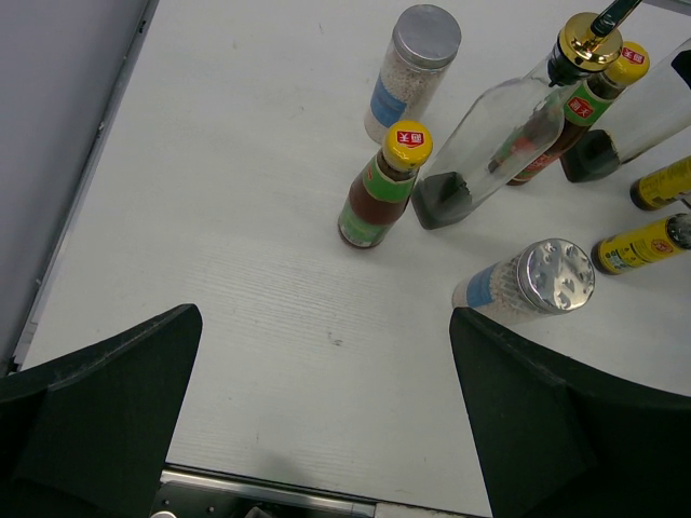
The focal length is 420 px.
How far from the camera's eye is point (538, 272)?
1.019 feet

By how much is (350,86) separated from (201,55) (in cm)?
17.6

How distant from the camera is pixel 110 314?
1.334 feet

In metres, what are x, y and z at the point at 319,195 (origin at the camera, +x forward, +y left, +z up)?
(0.461, 0.024, 0.076)

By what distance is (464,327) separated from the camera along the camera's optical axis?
134 millimetres

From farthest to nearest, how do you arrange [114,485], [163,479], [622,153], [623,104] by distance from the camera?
[622,153]
[623,104]
[163,479]
[114,485]

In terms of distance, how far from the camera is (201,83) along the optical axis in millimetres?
475

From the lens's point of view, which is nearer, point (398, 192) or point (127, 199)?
point (398, 192)

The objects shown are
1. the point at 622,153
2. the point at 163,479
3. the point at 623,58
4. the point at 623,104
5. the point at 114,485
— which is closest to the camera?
the point at 114,485

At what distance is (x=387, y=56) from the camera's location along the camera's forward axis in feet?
1.22

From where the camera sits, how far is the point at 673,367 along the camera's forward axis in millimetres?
465

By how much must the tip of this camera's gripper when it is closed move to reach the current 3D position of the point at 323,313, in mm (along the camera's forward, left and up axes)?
(282, 13, -32)

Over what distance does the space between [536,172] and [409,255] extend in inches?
6.56

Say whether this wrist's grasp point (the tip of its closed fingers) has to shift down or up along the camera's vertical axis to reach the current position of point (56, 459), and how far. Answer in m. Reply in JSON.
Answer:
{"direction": "down", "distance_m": 0.017}

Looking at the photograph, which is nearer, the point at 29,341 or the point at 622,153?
the point at 29,341

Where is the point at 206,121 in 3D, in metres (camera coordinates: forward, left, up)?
(0.465, 0.149, 0.160)

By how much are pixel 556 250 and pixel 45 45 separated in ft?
1.60

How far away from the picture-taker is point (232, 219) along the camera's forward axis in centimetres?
44.3

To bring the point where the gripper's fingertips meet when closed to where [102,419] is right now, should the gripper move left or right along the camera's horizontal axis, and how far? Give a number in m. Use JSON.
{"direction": "left", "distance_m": 0.045}

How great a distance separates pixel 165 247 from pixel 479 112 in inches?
12.56

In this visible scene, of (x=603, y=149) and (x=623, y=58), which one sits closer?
(x=623, y=58)

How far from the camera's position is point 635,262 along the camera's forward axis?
437mm

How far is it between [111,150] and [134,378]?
0.42 meters

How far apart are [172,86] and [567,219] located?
479 mm

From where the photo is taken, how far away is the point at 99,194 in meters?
0.43

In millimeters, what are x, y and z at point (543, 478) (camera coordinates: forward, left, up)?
(83, -40, -42)

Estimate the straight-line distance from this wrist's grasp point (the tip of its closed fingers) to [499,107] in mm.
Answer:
230
